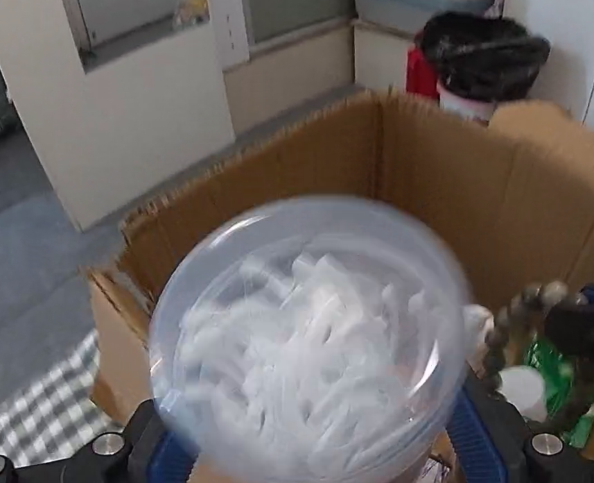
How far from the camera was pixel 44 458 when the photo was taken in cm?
23.5

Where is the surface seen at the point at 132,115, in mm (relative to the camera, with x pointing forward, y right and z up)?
(1142, -482, 364)

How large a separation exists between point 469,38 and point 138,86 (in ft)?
3.110

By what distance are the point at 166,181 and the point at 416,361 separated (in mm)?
1365

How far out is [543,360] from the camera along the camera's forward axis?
28.0 centimetres

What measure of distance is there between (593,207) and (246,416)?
26.2 centimetres

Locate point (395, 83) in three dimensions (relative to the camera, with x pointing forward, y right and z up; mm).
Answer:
(1544, 372, 612)

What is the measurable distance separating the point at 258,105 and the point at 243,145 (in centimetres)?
17.0

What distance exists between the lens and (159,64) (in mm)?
1110

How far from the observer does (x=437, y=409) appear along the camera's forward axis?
71mm

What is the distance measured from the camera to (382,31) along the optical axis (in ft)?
4.678

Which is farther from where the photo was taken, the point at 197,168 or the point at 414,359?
the point at 197,168

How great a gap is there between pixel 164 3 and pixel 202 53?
2211mm

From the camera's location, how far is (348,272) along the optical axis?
8.1cm

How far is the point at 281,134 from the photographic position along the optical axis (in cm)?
28.1

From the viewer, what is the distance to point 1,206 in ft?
4.592

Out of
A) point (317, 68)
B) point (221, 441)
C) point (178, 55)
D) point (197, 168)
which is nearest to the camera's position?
point (221, 441)

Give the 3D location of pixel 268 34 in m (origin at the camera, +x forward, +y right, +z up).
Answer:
(1.365, -0.108, 0.719)

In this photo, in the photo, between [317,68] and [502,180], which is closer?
[502,180]

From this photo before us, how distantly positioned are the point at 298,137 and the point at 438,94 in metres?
1.096

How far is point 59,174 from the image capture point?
3.529ft

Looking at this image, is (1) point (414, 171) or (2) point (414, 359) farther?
(1) point (414, 171)

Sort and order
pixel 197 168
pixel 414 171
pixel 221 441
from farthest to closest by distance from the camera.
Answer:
pixel 197 168, pixel 414 171, pixel 221 441
